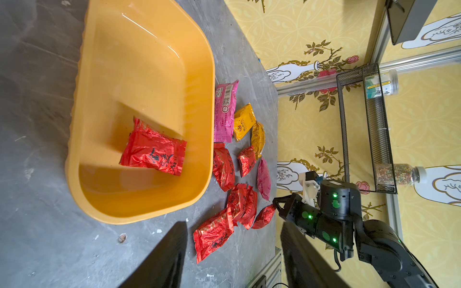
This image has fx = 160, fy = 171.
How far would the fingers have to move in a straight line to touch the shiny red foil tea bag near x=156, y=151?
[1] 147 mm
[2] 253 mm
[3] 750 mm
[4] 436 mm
[1] 147 mm
